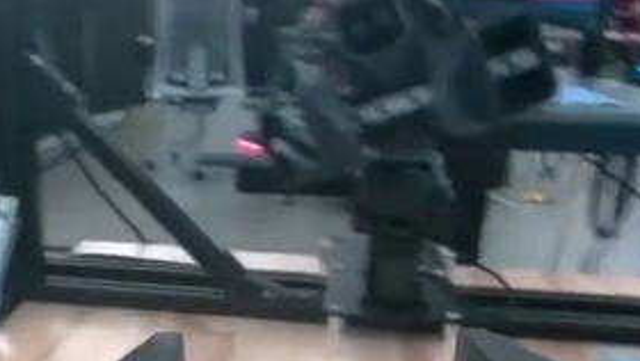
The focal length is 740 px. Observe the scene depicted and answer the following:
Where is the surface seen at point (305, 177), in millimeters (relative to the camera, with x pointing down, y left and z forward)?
(-2, 11, 506)

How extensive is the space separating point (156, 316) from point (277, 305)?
118mm

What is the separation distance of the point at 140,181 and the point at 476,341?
613 mm

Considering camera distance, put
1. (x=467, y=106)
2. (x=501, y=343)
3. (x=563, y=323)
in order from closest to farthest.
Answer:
(x=501, y=343)
(x=467, y=106)
(x=563, y=323)

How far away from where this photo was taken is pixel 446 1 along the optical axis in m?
0.53

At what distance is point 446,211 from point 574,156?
1.957 feet

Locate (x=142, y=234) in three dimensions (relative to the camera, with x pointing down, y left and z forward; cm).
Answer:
(5.7, 18.9, 77.3)

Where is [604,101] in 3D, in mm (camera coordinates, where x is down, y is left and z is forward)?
(-125, -456, 1258)

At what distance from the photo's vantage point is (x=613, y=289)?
2.659 feet

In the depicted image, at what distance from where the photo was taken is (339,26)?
479mm

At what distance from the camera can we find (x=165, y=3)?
4060 millimetres

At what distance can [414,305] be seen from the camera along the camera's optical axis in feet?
2.33

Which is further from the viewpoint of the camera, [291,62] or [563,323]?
[563,323]

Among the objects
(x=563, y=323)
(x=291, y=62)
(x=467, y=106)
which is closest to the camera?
(x=467, y=106)

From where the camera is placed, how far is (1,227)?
67.2cm

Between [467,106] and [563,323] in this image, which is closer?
[467,106]

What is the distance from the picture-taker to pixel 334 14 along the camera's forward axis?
0.47m

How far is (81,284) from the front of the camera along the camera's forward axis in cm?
72.6

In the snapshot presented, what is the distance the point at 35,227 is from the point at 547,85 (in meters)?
0.49

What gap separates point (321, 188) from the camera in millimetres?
548

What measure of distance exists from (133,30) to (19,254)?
3.58 meters

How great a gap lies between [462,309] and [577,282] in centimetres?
17.2
